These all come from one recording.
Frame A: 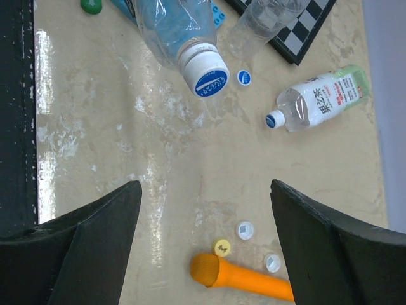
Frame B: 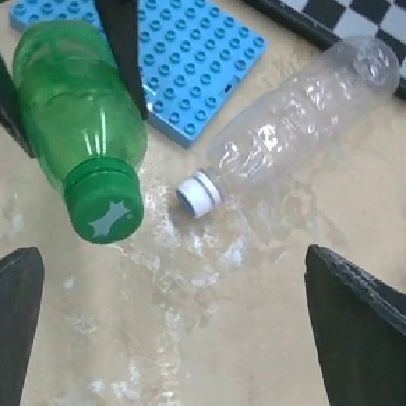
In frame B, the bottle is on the left.
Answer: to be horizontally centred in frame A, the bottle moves left.
